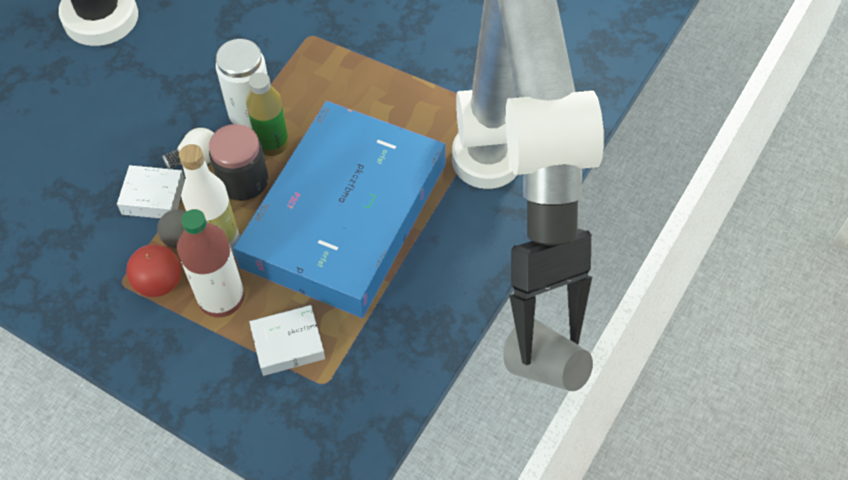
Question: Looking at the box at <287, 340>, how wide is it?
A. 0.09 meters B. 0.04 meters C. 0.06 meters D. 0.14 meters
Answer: A

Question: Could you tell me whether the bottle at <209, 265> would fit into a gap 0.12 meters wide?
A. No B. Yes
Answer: B

